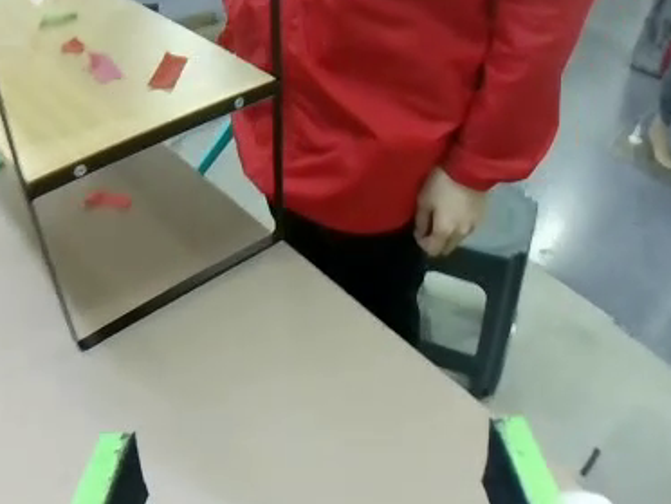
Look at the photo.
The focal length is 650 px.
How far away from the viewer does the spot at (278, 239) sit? 59.0 centimeters.
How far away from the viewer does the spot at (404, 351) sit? 50.3 centimeters.
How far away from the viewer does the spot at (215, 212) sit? 61.8 centimeters.
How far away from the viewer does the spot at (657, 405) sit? 149.6 centimeters.
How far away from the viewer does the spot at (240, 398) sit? 46.2 centimeters.
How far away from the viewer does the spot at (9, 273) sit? 54.0 centimeters.
